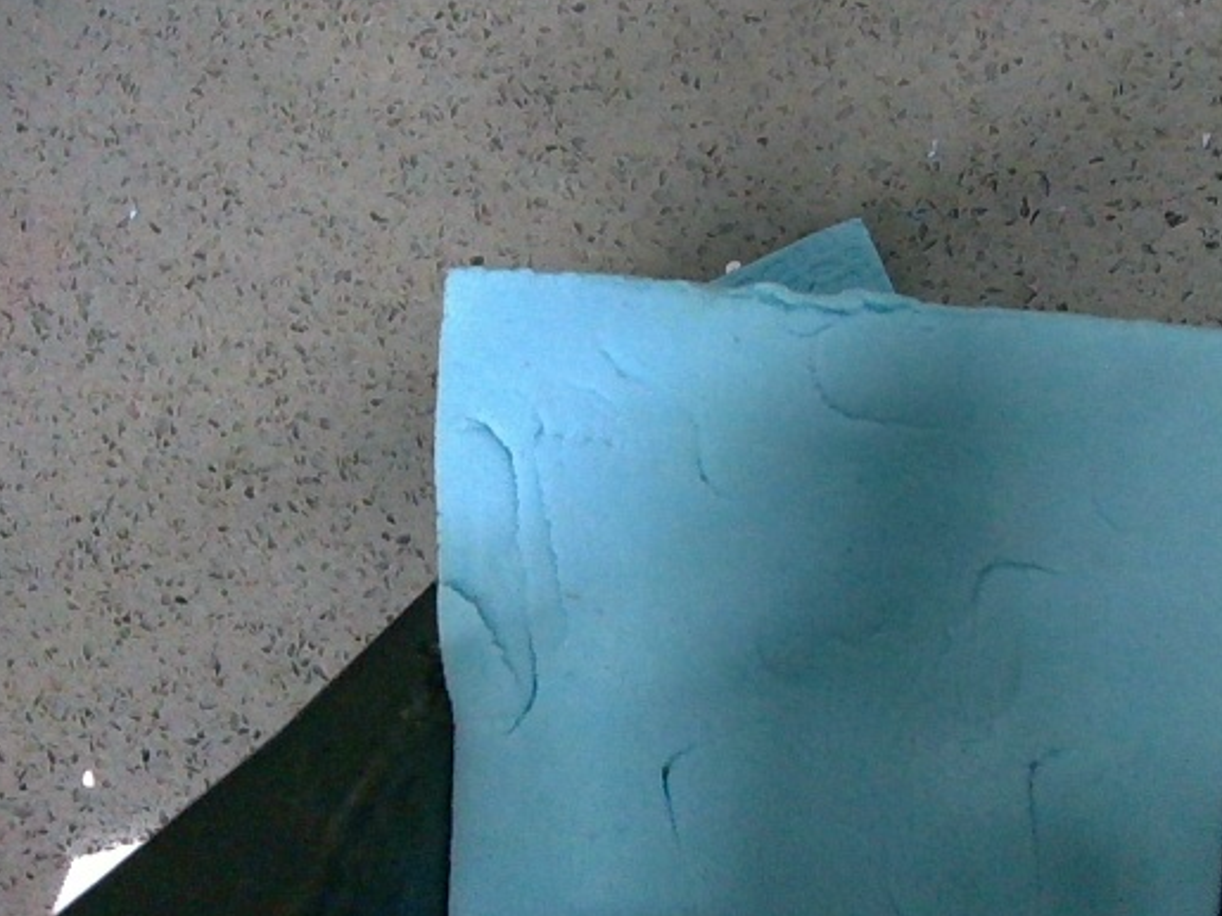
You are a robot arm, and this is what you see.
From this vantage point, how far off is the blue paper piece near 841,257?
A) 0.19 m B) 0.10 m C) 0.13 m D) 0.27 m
A
